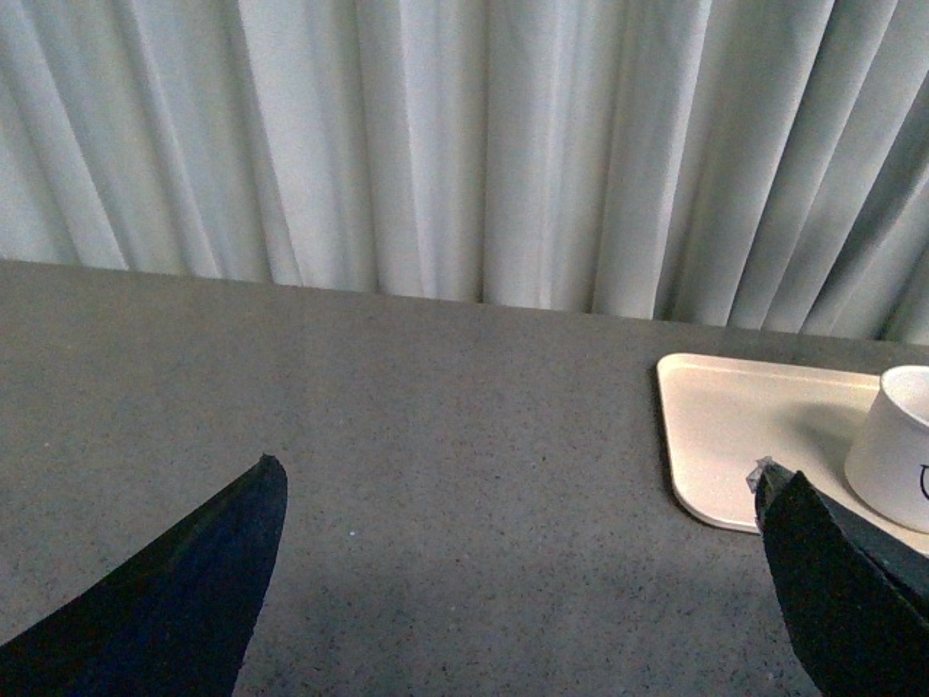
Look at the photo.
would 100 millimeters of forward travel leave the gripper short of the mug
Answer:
yes
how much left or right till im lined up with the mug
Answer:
right by 280 millimeters
